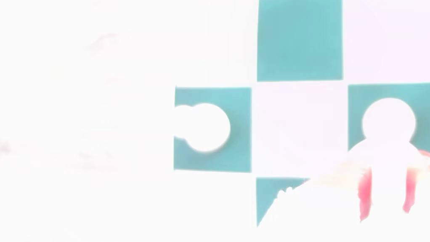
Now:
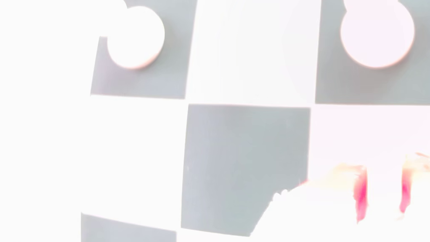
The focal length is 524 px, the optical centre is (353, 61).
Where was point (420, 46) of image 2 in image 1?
[420, 131]
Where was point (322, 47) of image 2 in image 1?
[350, 135]
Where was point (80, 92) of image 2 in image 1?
[164, 168]
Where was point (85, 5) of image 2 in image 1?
[154, 97]
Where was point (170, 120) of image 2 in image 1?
[243, 189]
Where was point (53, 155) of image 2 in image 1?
[146, 215]
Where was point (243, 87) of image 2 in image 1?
[295, 164]
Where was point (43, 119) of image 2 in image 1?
[132, 188]
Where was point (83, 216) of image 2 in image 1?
out of view
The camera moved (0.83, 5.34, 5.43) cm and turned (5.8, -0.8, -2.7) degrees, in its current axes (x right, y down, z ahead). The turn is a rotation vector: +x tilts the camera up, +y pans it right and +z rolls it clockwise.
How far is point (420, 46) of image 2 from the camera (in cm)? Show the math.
Match in image 1: (420, 131)
Lens distortion: small
Corrected for the turn = (420, 131) rotated by (-5.8, 0.8, 2.7) degrees = (424, 189)
Disparity in y = 189 - 46 = 143 px
Pixels from centre = 189 - 61 = 128 px
Depth = (focal length * move down - pixels from centre * move ahead) / disparity = (524 * 5.34 - 128 * 5.43) / 143 = (2798.16 - 695.04) / 143 = 2103.12 / 143 = 14.7 cm
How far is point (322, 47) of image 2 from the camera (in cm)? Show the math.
Match in image 1: (350, 135)
Lens distortion: small
Corrected for the turn = (350, 135) rotated by (-5.8, 0.8, 2.7) degrees = (353, 190)
Disparity in y = 190 - 47 = 143 px
Pixels from centre = 190 - 61 = 129 px
Depth = (focal length * move down - pixels from centre * move ahead) / disparity = (524 * 5.34 - 129 * 5.43) / 143 = (2798.16 - 700.47) / 143 = 2097.69 / 143 = 14.7 cm
